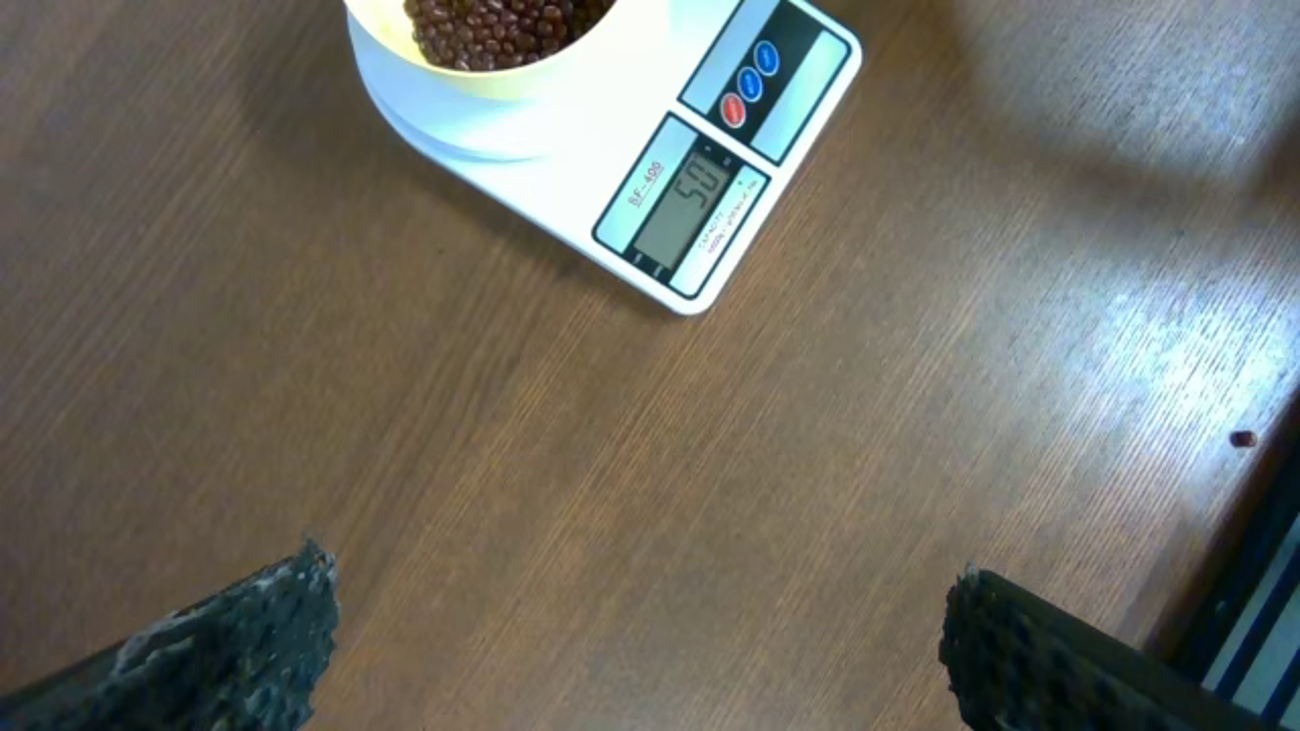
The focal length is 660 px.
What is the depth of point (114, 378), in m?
0.317
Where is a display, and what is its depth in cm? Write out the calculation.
Location: (693, 193)
Edges: (651, 259), (712, 163)
Size in pixels = √((712 − 651)² + (259 − 163)²) = 114 px
Physical size ≈ 5.1 cm
Depth = focal length × physical size / size in pixels = 660 × 5.1 / 114 = 29.5 cm
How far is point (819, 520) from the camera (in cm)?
30.1
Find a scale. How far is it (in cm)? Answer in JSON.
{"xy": [646, 165], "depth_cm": 29.4}
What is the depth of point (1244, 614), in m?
0.285
